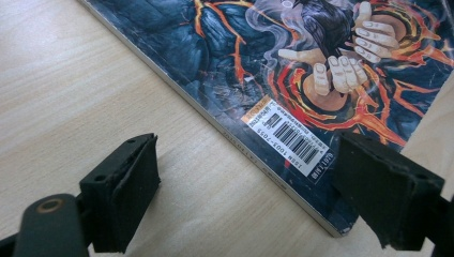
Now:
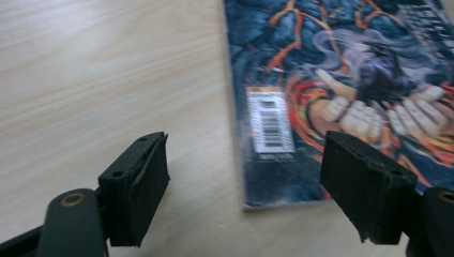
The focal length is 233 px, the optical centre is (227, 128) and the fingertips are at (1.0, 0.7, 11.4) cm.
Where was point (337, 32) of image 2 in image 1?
[259, 3]
